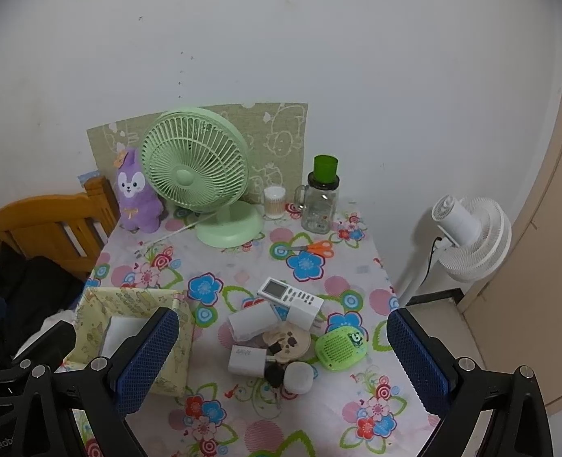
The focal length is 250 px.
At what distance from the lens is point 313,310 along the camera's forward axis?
40.1 cm

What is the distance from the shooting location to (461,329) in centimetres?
109.4

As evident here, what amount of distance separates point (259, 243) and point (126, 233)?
1.256ft

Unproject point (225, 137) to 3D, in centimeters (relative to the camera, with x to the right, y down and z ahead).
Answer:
(-8.8, -14.6, 37.4)

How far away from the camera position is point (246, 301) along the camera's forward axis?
1.514 feet

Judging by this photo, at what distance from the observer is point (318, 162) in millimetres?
507

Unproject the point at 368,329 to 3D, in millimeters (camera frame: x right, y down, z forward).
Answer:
(161, 184, 413)

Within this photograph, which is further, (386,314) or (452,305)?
(452,305)

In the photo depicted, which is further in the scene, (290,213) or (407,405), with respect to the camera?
(290,213)

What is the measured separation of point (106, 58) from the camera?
15.23 inches

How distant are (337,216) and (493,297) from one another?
41.76 inches

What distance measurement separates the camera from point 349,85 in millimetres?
513

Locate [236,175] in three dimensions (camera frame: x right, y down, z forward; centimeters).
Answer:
(-7.7, -9.1, 42.0)

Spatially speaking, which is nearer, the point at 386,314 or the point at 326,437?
the point at 326,437

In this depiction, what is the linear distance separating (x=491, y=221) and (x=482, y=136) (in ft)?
0.962

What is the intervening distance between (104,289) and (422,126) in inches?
32.98

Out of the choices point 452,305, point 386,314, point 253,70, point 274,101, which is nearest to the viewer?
point 386,314

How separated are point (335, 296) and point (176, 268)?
346mm

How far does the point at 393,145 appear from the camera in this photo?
0.621 m

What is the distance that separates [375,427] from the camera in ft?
0.898

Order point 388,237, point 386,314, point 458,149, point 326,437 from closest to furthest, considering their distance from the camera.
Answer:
point 326,437 < point 386,314 < point 458,149 < point 388,237

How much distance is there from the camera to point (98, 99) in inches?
17.72

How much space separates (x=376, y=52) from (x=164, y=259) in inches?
27.57
